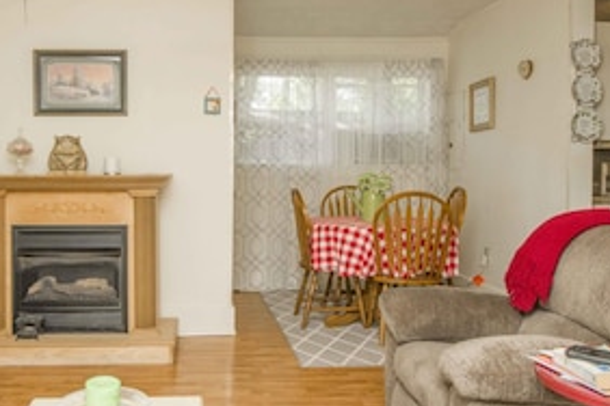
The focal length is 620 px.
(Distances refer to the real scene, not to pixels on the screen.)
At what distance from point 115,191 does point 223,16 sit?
1387mm

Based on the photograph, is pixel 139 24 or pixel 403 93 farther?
pixel 403 93

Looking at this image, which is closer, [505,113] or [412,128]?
[505,113]

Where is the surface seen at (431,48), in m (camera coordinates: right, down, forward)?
(1.17, -1.48, 6.10)

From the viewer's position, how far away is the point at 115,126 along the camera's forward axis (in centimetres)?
400

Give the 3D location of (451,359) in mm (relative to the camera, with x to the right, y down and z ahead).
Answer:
(412, 455, 1911)

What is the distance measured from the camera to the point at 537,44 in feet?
14.5

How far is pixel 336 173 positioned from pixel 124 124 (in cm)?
245

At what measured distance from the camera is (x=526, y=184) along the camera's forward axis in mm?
4640

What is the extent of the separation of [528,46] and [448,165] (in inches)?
69.0

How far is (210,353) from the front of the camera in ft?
12.4

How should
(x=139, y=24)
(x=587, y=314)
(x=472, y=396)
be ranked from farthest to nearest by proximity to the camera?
1. (x=139, y=24)
2. (x=587, y=314)
3. (x=472, y=396)

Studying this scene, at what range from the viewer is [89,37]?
393cm

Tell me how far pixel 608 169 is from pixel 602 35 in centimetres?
150

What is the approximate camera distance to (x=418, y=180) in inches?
241

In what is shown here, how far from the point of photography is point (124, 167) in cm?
404

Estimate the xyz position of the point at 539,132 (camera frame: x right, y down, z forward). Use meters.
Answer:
(1.55, -0.48, 4.45)

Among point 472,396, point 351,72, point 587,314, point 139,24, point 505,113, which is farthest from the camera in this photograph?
point 351,72

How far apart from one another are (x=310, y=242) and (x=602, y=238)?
229 cm

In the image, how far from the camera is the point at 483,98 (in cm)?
530

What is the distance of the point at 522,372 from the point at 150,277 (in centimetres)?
247

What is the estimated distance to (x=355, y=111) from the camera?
5.94 meters

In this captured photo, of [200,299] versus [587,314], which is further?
[200,299]
